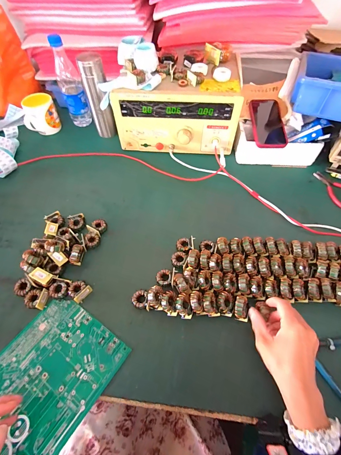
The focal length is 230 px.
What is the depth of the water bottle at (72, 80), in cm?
66.9
